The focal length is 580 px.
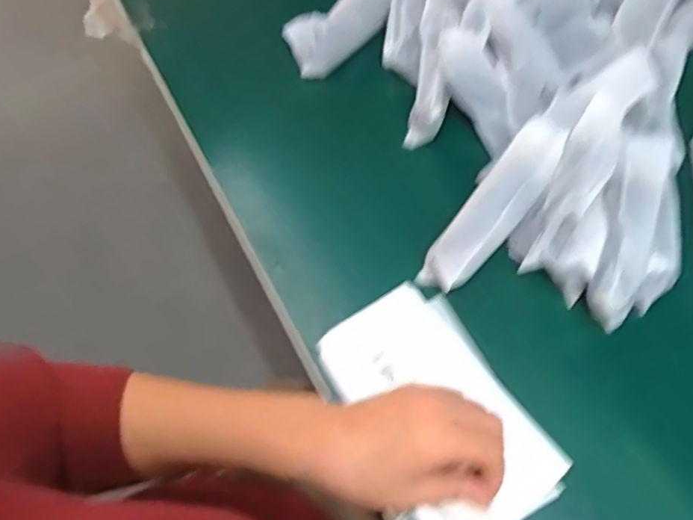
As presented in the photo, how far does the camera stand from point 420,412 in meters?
0.358

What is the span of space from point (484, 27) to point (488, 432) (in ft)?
1.134

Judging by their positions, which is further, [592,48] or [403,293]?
[592,48]

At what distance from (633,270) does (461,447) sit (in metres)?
0.179

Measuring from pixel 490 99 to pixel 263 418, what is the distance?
0.323m

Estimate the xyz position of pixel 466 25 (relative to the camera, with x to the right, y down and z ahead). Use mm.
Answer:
(106, -206, 496)

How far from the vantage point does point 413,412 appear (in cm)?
36.0

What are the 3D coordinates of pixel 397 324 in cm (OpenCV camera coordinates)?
(4.0, 4.9, 43.7)

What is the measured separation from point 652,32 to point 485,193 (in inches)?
9.03

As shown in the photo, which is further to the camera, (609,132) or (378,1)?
(378,1)

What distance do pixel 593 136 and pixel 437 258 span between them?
0.518 feet

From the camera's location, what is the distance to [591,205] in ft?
1.361

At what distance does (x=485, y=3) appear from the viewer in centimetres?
49.9

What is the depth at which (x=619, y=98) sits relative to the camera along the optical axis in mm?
436

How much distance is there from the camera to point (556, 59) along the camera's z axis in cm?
49.9

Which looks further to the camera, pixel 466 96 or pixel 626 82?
pixel 466 96

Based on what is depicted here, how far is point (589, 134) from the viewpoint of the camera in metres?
0.440

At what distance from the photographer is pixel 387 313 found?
43.9 centimetres

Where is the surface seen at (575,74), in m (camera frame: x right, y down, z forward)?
(0.198, -0.160, 0.478)

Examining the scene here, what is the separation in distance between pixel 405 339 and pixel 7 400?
0.831 ft

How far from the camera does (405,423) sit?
1.152 ft

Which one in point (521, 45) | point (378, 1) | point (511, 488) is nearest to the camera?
point (511, 488)

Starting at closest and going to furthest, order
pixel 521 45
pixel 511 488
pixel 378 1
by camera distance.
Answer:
pixel 511 488 → pixel 521 45 → pixel 378 1
